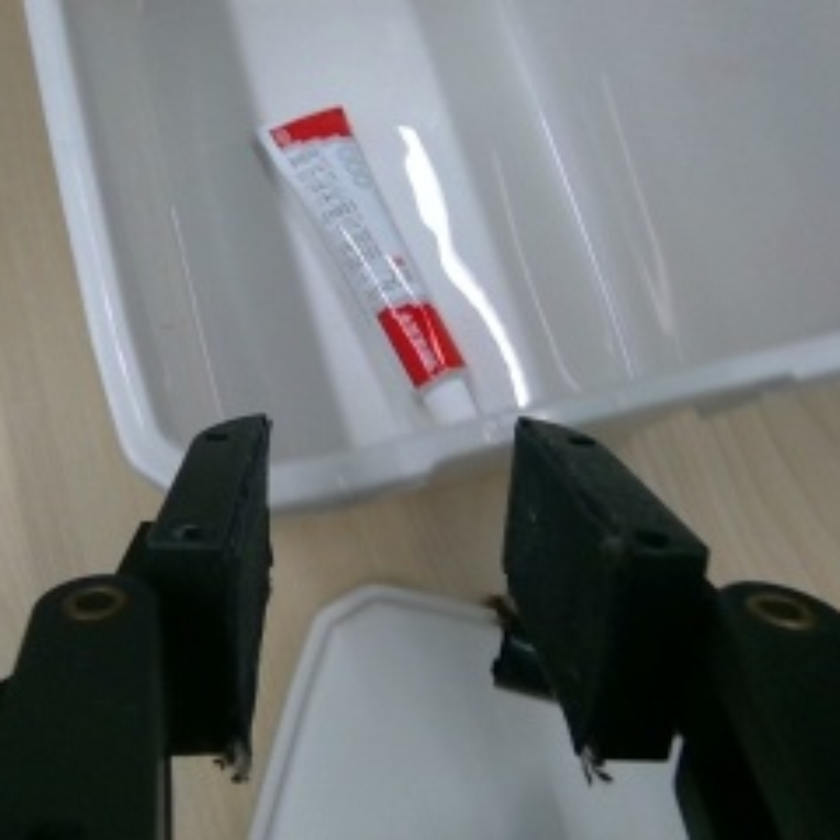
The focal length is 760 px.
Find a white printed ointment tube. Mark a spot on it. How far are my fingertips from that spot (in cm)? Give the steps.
Where the fingertips would meet: at (373, 478), depth ≈ 11.2 cm
White printed ointment tube: at (313, 148), depth ≈ 28.3 cm
Ahead = object depth - fingertip depth = 28.3 - 11.2 = 17.1 cm
Right of the fingertips ≈ -0.9 cm
Down from the fingertips ≈ -11.0 cm
Straight-line distance = √(ahead² + right² + down²) = √(17.1² + (-0.9)² + (-11.0)²) = 20.4 cm
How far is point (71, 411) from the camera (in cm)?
26.6
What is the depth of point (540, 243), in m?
0.29
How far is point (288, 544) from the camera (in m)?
0.26
